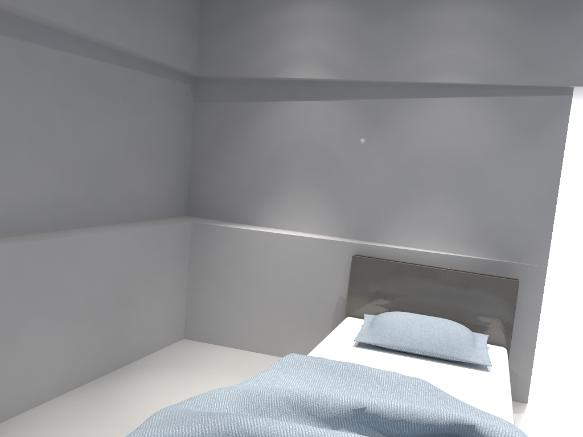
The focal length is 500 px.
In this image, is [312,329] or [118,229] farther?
[312,329]

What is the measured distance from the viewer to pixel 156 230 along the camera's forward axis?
3.39m

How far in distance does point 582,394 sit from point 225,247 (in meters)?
2.69

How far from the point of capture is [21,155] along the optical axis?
2.59 metres

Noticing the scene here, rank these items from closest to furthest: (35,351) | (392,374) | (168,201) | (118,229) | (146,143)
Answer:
(392,374) < (35,351) < (118,229) < (146,143) < (168,201)

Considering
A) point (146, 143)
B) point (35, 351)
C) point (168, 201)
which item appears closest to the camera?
point (35, 351)

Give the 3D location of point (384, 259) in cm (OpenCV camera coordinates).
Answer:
(62, 27, 336)

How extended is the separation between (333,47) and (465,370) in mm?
2225

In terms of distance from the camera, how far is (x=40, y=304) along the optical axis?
8.61 feet

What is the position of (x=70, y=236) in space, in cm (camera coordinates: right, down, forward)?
(-120, 10, 275)

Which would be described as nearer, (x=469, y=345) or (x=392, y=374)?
(x=392, y=374)

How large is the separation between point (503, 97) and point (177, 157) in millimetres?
2330

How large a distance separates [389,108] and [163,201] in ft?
5.81

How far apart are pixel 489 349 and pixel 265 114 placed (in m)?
2.22

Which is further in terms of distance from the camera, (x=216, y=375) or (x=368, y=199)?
(x=368, y=199)

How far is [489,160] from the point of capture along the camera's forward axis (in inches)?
127

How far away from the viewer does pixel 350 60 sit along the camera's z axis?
3.43 metres

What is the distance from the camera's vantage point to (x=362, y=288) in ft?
11.0

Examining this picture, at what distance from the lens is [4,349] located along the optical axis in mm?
2464

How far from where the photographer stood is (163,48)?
340 cm

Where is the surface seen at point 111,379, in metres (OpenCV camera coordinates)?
(-1.09, 0.98, 3.08)

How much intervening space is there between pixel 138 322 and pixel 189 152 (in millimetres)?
1401

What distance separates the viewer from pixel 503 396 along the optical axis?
2.32 metres
